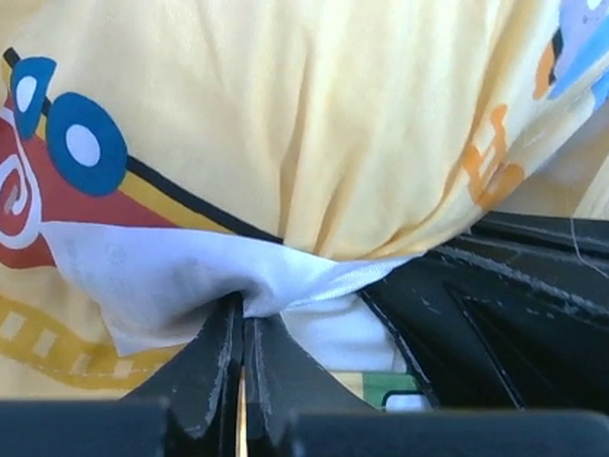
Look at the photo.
What is the true 3D distance from the spot at column 590, row 242 to the spot at column 64, row 416?
1) 2.5 centimeters 2) 11.8 centimeters 3) 1.1 centimeters 4) 5.4 centimeters
Answer: 2
I want to know how far the spot at column 472, row 188 is from the camera.
1) 12.5 centimeters 2) 8.3 centimeters 3) 5.5 centimeters
Answer: 1
Find the depth of the spot at column 24, row 179.
1) 12.7 centimeters 2) 17.9 centimeters
Answer: 1
Depth estimate for the spot at column 439, row 42, please.
1) 11.2 centimeters 2) 21.3 centimeters 3) 40.3 centimeters 4) 5.9 centimeters
Answer: 1
Camera distance of the spot at column 590, row 242?
1) 18.2 centimeters 2) 39.1 centimeters 3) 12.4 centimeters 4) 26.6 centimeters
Answer: 3
Looking at this photo, what's the depth of the spot at column 111, row 136?
1) 2.4 centimeters 2) 4.0 centimeters 3) 11.6 centimeters 4) 6.8 centimeters
Answer: 3
Find the distance between the spot at column 24, row 179 and the spot at column 439, row 42.
1) 44.0 centimeters 2) 4.4 centimeters 3) 9.5 centimeters 4) 20.4 centimeters
Answer: 3
Need depth of the spot at column 206, row 402 from the camera.
1) 4.5 centimeters 2) 11.4 centimeters 3) 7.1 centimeters
Answer: 3
